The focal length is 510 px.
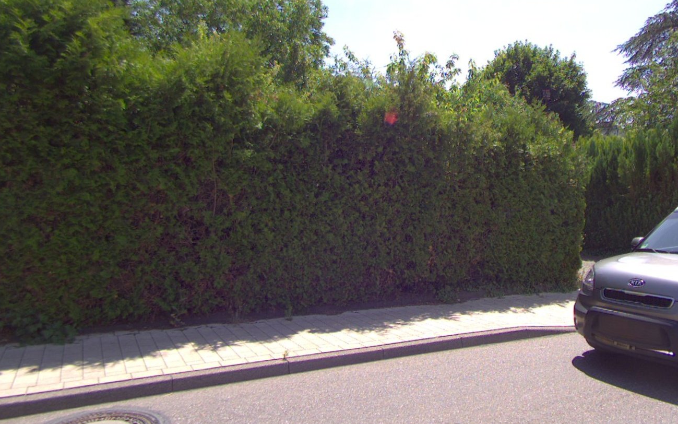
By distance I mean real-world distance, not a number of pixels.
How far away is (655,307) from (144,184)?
17.5 ft

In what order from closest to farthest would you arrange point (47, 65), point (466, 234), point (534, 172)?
point (47, 65) → point (466, 234) → point (534, 172)

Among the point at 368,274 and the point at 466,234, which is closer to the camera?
the point at 368,274

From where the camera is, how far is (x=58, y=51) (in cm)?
532

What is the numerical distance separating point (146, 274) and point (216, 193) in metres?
1.18

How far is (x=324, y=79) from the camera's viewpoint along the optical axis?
23.4 ft

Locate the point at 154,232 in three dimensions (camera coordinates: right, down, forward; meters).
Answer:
(-2.05, 0.22, 5.90)

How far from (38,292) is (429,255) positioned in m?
4.93

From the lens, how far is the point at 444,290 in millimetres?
7780

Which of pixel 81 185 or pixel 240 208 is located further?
pixel 240 208

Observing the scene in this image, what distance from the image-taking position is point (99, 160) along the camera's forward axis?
565cm

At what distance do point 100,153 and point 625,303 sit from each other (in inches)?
219

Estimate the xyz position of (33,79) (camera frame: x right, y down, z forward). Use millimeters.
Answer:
(-3032, -1276, 5313)

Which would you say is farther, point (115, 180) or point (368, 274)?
point (368, 274)

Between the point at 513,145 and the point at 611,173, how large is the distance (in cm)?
728

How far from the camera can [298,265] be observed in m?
6.74

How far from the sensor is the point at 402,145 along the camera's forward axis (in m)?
7.44

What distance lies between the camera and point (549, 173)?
8.77 meters

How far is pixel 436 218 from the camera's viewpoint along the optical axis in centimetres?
763

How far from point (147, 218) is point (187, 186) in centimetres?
57

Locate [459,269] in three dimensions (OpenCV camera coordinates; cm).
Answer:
(188, 86, 794)

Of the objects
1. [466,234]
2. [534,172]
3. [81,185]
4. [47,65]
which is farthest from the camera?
[534,172]

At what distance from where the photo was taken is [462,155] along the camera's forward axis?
7.78 meters
